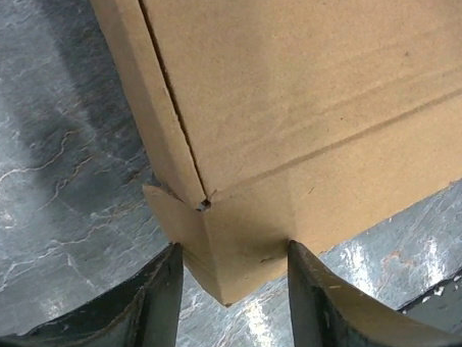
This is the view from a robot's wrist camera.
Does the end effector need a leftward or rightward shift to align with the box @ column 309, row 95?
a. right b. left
a.
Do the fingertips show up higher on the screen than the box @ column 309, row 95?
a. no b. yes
a.
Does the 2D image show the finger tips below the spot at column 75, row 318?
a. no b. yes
a.
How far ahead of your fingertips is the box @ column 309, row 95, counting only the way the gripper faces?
0.023m.
